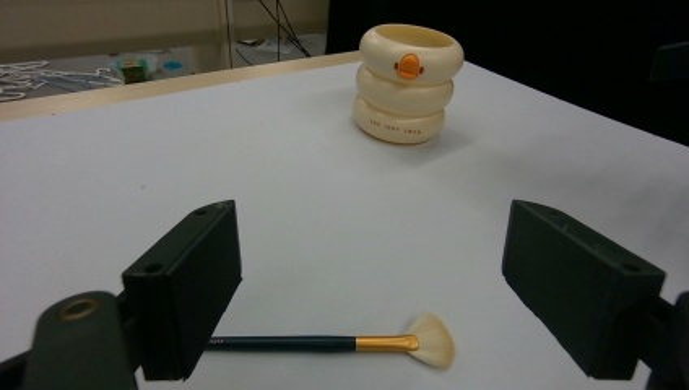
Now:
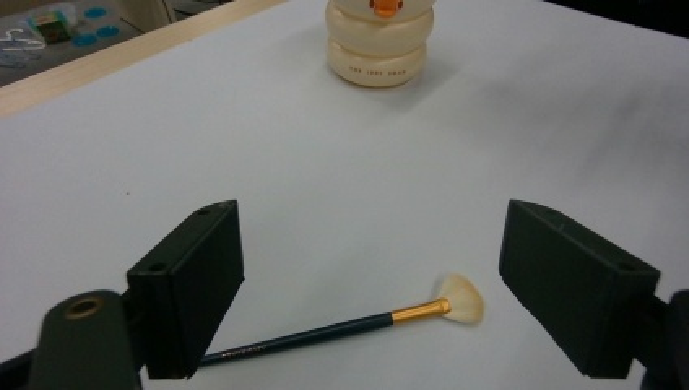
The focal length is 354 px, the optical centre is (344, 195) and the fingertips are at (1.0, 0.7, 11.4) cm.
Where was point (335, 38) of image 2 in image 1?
[362, 94]
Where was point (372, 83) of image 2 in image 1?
[389, 138]
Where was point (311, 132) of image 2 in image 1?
[322, 168]
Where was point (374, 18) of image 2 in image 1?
[397, 79]
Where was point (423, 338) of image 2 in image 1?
[384, 371]
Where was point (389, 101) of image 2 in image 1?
[402, 155]
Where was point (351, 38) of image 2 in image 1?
[376, 95]
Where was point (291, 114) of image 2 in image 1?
[308, 151]
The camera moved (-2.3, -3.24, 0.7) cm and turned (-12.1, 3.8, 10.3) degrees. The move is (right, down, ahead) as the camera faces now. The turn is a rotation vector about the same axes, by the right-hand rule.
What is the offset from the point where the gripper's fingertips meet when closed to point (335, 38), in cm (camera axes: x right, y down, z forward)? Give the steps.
Match in image 1: (362, 94)
Lens distortion: small
Corrected for the turn = (362, 94) rotated by (12.1, -3.8, -10.3) degrees = (312, 7)
Shift in y = 7 − 38 = -31 px
Pixels from centre = 7 − 195 = -188 px
Depth = (focal length × move down − pixels from centre × move ahead) / shift = (354 × (-3.24) − (-188) × 0.7) / (-31) = (-1146.96 − (-131.6)) / (-31) = -1015.36 / (-31) = 32.8 cm
Right of the camera = (x − centre x) × depth / focal length = (335 − 344) × 32.8 / 354 = -0.8 cm
Down from the camera = (y − centre y) × depth / focal length = (38 − 195) × 32.8 / 354 = -14.5 cm
From the fingertips = (right, down, depth) − fingertips = (-0.8, -14.5, 32.8) − (1.0, 0.7, 11.4) = (-1.8, -15.2, 21.4) cm
Between the fingers? no
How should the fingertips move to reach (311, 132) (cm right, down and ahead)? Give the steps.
Match in image 1: (322, 168)
Lens distortion: small
Corrected for the turn = (322, 168) rotated by (12.1, -3.8, -10.3) degrees = (285, 97)
Shift in y = 97 − 132 = -35 px
Pixels from centre = 97 − 195 = -98 px
Depth = (focal length × move down − pixels from centre × move ahead) / shift = (354 × (-3.24) − (-98) × 0.7) / (-35) = (-1146.96 − (-68.6)) / (-35) = -1078.36 / (-35) = 30.8 cm
Right of the camera = (x − centre x) × depth / focal length = (311 − 344) × 30.8 / 354 = -2.9 cm
Down from the camera = (y − centre y) × depth / focal length = (132 − 195) × 30.8 / 354 = -5.5 cm
From the fingertips = (right, down, depth) − fingertips = (-2.9, -5.5, 30.8) − (1.0, 0.7, 11.4) = (-3.9, -6.2, 19.4) cm
Between the fingers? no
